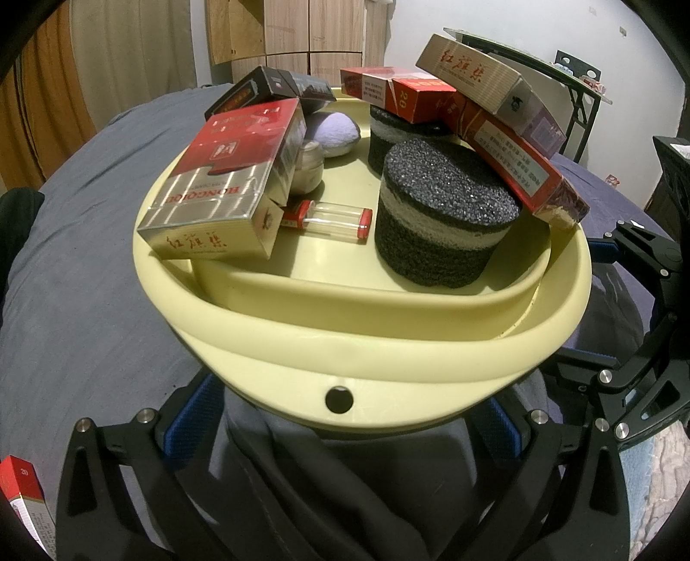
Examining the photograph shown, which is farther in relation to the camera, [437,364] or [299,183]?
[299,183]

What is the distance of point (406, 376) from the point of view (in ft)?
0.212

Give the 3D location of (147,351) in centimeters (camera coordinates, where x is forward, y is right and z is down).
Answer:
(11.6, -11.0, 3.5)

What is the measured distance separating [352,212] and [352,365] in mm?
102

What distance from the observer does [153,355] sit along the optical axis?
115 millimetres

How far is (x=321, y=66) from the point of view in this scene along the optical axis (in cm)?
127.7

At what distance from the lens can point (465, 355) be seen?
0.214 feet

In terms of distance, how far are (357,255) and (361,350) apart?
0.081 metres

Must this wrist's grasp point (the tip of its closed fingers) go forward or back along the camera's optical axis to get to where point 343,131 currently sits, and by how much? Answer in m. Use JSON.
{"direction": "forward", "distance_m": 0.038}

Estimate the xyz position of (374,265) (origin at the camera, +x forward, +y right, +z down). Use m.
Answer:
(0.137, 0.016, -0.012)

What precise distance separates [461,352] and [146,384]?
14.8 centimetres

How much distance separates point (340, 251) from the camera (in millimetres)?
141

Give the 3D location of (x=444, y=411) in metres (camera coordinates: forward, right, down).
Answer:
(0.062, 0.027, 0.033)

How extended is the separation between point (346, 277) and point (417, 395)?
7.9cm

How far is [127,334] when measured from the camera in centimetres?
11.9

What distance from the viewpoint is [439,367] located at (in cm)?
6.5

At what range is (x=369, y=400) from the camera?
6.3 centimetres

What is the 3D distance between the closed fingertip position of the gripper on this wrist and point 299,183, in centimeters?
9.8

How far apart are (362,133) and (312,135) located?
77mm

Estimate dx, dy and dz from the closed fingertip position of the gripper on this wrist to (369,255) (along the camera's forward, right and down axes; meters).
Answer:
(0.010, 0.014, -0.053)

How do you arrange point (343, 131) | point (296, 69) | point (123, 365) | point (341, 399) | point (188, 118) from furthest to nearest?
point (296, 69)
point (188, 118)
point (343, 131)
point (123, 365)
point (341, 399)

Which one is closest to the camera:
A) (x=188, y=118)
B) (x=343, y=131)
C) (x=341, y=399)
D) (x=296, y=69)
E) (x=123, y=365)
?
(x=341, y=399)

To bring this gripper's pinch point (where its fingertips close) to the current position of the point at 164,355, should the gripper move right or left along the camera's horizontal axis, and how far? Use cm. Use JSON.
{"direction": "left", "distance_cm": 9.7}

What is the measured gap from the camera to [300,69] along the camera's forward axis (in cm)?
129.6

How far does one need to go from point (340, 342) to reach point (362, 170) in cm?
15.5

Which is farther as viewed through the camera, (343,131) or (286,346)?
(343,131)
